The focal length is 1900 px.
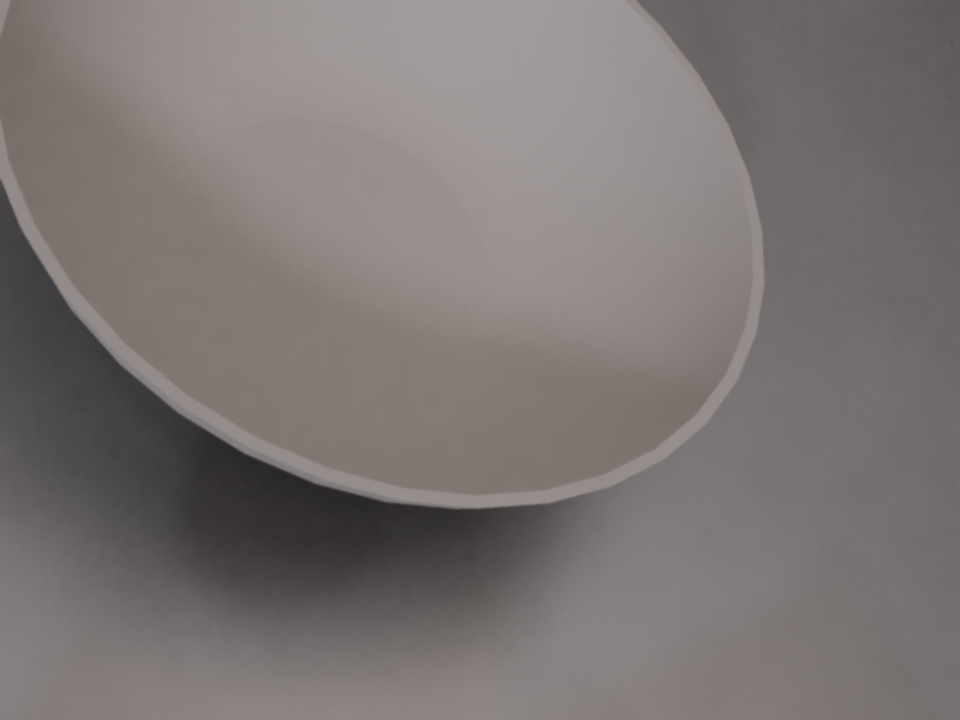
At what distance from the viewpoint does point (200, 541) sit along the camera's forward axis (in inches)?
16.24

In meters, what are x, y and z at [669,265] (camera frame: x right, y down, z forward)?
(0.047, -0.024, 0.475)

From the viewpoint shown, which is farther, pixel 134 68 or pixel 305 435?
pixel 134 68

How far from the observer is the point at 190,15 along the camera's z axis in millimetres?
471

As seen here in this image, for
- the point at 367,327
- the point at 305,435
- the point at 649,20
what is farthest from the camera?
the point at 649,20

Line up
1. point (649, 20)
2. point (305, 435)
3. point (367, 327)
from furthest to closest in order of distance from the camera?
1. point (649, 20)
2. point (367, 327)
3. point (305, 435)

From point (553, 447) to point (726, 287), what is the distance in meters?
0.06

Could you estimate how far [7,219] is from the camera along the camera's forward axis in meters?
0.44

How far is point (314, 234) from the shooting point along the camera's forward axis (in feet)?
1.53

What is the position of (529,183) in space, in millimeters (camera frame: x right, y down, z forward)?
(13, -46, 496)

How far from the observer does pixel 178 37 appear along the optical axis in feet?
1.54

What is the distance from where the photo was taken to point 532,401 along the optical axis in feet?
1.50

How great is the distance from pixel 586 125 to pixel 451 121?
36 millimetres

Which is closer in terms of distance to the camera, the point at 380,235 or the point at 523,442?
the point at 523,442

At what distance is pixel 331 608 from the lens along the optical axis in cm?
41.6

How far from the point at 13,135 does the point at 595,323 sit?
150 millimetres

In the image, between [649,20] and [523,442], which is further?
[649,20]

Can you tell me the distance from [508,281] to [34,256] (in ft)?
0.39

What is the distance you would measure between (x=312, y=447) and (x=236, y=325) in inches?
1.61

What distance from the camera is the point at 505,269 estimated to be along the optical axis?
1.587ft

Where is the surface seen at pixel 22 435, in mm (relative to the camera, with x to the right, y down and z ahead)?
(-99, 16, 409)

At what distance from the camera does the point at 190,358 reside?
0.43 metres

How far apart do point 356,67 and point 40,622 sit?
0.18 m
